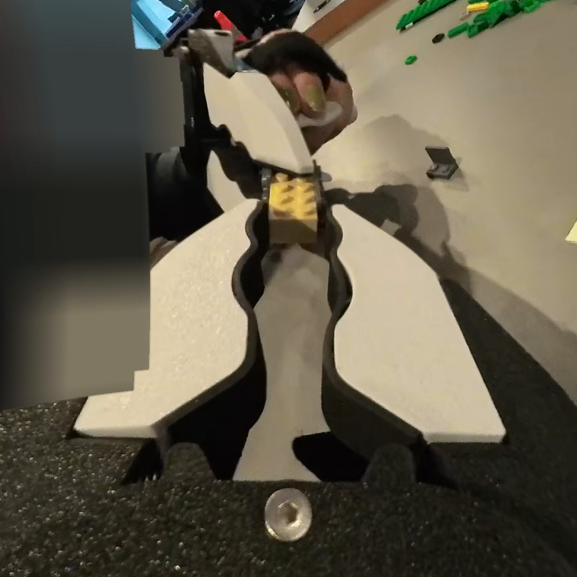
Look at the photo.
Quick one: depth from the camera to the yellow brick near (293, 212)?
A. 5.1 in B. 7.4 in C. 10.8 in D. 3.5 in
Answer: A. 5.1 in
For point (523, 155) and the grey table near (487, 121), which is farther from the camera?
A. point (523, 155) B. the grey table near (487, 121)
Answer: B. the grey table near (487, 121)
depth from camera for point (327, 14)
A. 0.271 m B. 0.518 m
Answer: B. 0.518 m
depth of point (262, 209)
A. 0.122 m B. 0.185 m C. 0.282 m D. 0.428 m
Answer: A. 0.122 m
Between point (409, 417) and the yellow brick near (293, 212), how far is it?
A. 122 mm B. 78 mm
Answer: B. 78 mm
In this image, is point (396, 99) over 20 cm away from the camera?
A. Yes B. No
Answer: A. Yes
